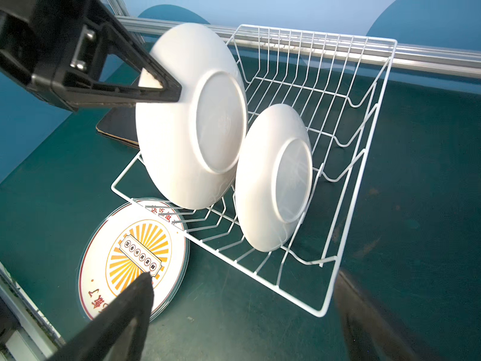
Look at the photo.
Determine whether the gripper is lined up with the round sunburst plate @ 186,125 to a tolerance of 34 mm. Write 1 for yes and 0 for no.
0
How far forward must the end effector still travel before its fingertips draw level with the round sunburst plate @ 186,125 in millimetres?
119 mm forward.
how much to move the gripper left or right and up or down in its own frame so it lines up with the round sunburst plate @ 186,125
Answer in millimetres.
45 mm left, then 35 mm up.
